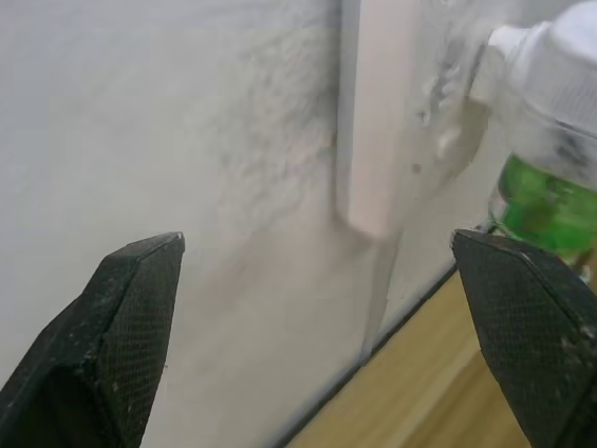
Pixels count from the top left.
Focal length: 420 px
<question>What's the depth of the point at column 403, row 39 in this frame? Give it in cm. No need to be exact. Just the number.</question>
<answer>12</answer>
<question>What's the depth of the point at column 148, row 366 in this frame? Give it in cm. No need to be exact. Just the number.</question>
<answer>8</answer>
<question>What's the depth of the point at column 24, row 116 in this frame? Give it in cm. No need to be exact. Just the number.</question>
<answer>9</answer>
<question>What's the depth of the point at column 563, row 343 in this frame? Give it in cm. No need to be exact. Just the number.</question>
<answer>7</answer>
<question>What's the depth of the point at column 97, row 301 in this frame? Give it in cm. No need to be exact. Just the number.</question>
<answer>7</answer>
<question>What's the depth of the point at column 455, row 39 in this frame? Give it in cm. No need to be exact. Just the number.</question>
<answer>13</answer>
